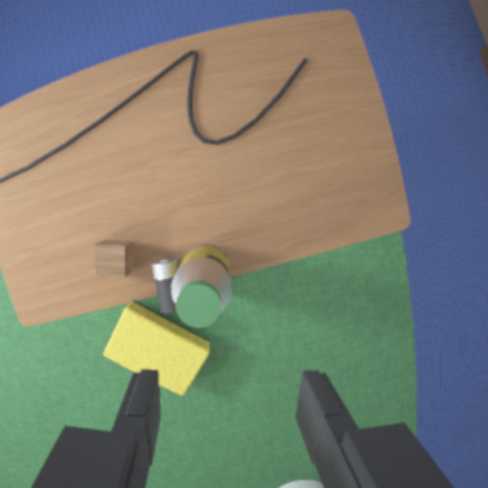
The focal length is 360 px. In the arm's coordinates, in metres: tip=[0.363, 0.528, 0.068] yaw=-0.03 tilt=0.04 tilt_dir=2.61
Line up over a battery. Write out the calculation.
Battery: at (163, 284)
Where the gripper would land: (225, 299)
Offset right in the picture ≈ -0.059 m
Offset up in the picture ≈ -0.010 m, after correcting for the viewing angle (in raw pixels, the point is above the landing spot)
Picture right, in the arm's axes = (cos(yaw), sin(yaw)) = (cos(-0.03), sin(-0.03)) = (1.000, -0.030)
Picture up, in the arm's axes = (-sin(yaw), cos(yaw)) = (0.030, 1.000)
Move = offset right × picture right + offset up × picture up = -0.059 × (1.000, -0.030) + (-0.010) × (0.030, 1.000) = (-0.059, -0.008) m
Target = tip + move = (0.363, 0.528) + (-0.059, -0.008) = (0.304, 0.520) m
Length of the move = √((-0.059)² + (-0.008)²) = 0.060 m
Lined up to begin with (within 0.02 m)? 0.060 ≥ 0.02, so no
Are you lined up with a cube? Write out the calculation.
Cube: at (114, 257)
Where the gripper would land: (225, 299)
Offset right in the picture ≈ -0.106 m
Offset up in the picture ≈ 0.016 m
Picture right, in the arm's axes = (cos(yaw), sin(yaw)) = (cos(-0.03), sin(-0.03)) = (1.000, -0.030)
Picture up, in the arm's axes = (-sin(yaw), cos(yaw)) = (0.030, 1.000)
Move = offset right × picture right + offset up × picture up = -0.106 × (1.000, -0.030) + 0.016 × (0.030, 1.000) = (-0.106, 0.019) m
Target = tip + move = (0.363, 0.528) + (-0.106, 0.019) = (0.257, 0.547) m
Length of the move = √((-0.106)² + 0.019²) = 0.108 m
Lined up (within 0.02 m)? 0.108 ≥ 0.02, so no
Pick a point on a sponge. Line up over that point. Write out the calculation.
Sponge: at (157, 347)
Where the gripper would land: (225, 299)
Offset right in the picture ≈ -0.065 m
Offset up in the picture ≈ -0.074 m
Picture right, in the arm's axes = (cos(yaw), sin(yaw)) = (cos(-0.03), sin(-0.03)) = (1.000, -0.030)
Picture up, in the arm's axes = (-sin(yaw), cos(yaw)) = (0.030, 1.000)
Move = offset right × picture right + offset up × picture up = -0.065 × (1.000, -0.030) + (-0.074) × (0.030, 1.000) = (-0.067, -0.072) m
Target = tip + move = (0.363, 0.528) + (-0.067, -0.072) = (0.296, 0.456) m
Length of the move = √((-0.067)² + (-0.072)²) = 0.098 m
Lined up to begin with (within 0.02 m)? 0.098 ≥ 0.02, so no
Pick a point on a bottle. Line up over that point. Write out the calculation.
Bottle: at (199, 293)
Where the gripper would land: (225, 299)
Offset right in the picture ≈ -0.018 m
Offset up in the picture ≈ 0.012 m
Picture right, in the arm's axes = (cos(yaw), sin(yaw)) = (cos(-0.03), sin(-0.03)) = (1.000, -0.030)
Picture up, in the arm's axes = (-sin(yaw), cos(yaw)) = (0.030, 1.000)
Move = offset right × picture right + offset up × picture up = -0.018 × (1.000, -0.030) + 0.012 × (0.030, 1.000) = (-0.018, 0.013) m
Target = tip + move = (0.363, 0.528) + (-0.018, 0.013) = (0.345, 0.541) m
Length of the move = √((-0.018)² + 0.013²) = 0.022 m
Lined up to begin with (within 0.02 m)? 0.022 ≥ 0.02, so no
